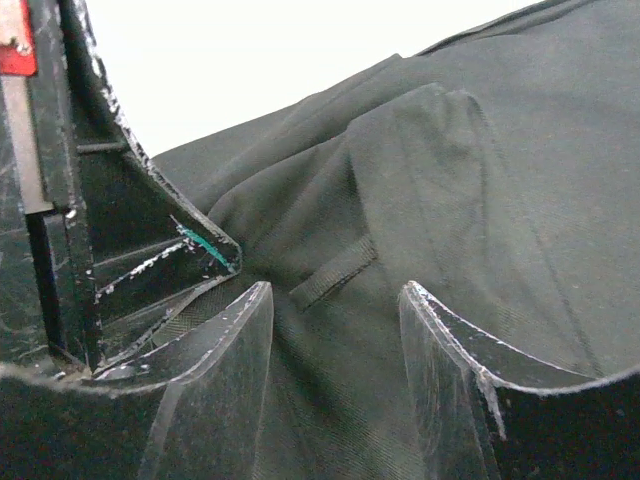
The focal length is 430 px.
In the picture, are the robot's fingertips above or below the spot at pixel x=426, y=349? Above
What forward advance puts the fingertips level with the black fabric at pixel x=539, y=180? 5.0 cm
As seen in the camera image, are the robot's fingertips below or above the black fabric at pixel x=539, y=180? Below
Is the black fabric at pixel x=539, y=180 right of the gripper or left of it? Right
